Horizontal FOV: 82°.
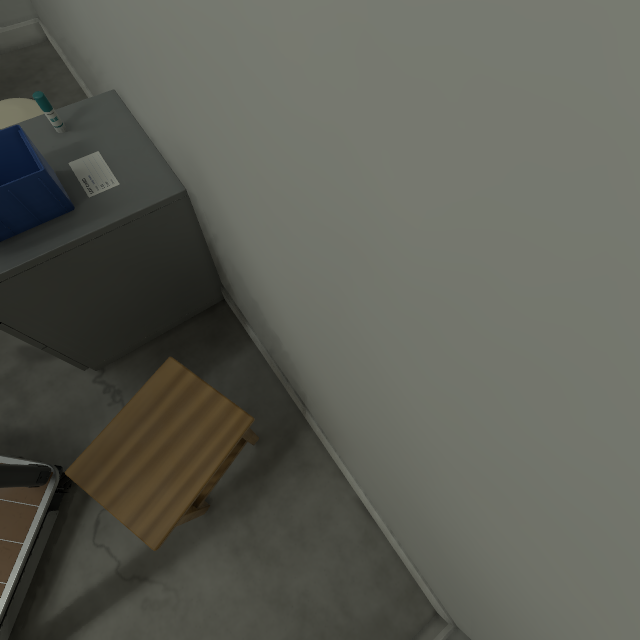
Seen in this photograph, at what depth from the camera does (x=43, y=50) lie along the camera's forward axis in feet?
6.34

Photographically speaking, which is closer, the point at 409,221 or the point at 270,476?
the point at 409,221

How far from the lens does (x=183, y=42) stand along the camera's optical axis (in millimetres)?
410

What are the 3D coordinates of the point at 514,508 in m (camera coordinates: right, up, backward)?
(0.179, -0.174, -0.338)

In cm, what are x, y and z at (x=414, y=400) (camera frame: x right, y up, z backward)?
(10.3, -8.8, -40.1)

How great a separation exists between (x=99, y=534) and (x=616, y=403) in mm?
1386

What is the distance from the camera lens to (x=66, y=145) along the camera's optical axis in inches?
36.55

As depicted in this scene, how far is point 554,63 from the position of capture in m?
0.13

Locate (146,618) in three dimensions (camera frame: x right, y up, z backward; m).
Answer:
(-0.496, -0.853, -1.047)

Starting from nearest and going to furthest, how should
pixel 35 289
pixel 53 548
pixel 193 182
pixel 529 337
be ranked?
pixel 529 337 → pixel 193 182 → pixel 35 289 → pixel 53 548

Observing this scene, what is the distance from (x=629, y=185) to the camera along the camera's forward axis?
0.13 meters

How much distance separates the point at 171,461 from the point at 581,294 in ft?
2.74

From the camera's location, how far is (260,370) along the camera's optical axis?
134.7 cm

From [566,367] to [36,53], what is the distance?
276.0 centimetres

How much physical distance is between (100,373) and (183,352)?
0.952ft

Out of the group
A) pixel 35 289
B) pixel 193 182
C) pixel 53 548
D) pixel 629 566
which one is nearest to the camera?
pixel 629 566

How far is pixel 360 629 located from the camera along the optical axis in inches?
42.12

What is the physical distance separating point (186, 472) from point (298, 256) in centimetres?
58.4

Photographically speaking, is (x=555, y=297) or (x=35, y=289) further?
(x=35, y=289)

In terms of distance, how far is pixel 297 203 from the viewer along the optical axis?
0.38m

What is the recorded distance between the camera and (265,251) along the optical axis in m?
0.59

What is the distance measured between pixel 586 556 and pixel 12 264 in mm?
1051

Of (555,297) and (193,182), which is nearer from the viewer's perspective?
(555,297)
